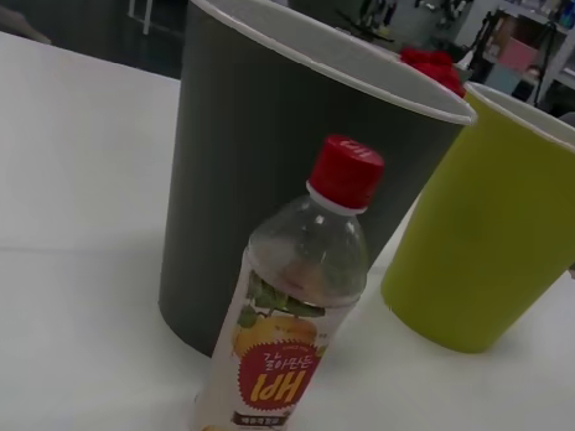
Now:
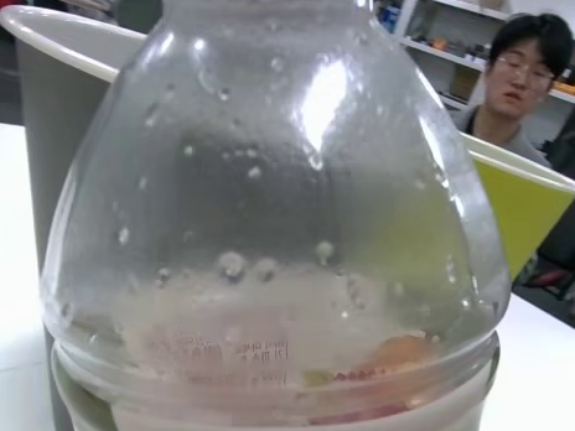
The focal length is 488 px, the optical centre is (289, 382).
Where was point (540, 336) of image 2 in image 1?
out of view
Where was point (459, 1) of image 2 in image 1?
out of view
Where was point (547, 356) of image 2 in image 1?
out of view
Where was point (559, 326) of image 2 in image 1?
out of view
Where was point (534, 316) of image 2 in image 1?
out of view
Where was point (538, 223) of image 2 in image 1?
out of view
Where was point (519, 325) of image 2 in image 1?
out of view
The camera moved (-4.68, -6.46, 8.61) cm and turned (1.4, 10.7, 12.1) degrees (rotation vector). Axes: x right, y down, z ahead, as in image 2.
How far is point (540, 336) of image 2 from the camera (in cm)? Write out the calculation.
Match in image 1: out of view, so can't triangulate
Estimated depth ≈ 75.1 cm
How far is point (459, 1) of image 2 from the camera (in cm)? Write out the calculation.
Match in image 1: out of view, so can't triangulate
Estimated depth ≈ 388.4 cm
